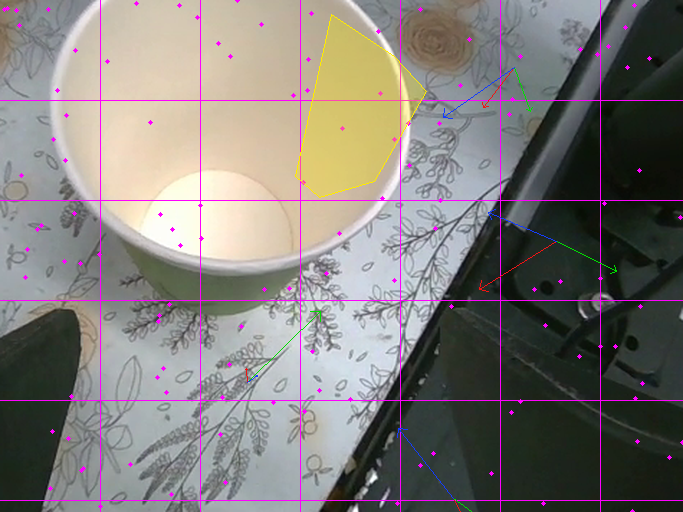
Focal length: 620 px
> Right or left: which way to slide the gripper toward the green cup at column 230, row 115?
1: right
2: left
2
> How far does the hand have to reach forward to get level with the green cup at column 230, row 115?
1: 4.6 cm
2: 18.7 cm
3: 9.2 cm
3
